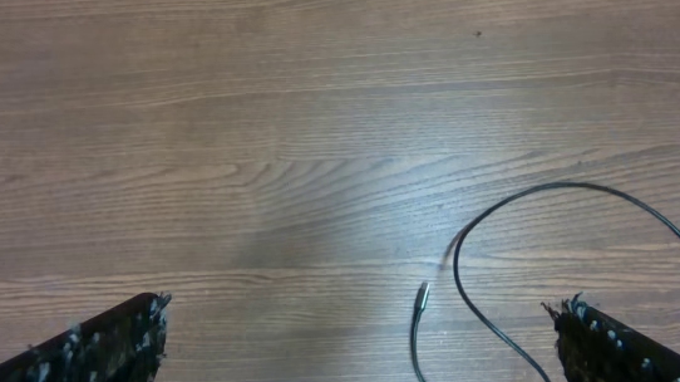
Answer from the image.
The silver-tipped plug at 420,304 lies roughly 0.39 m from the fingertips.
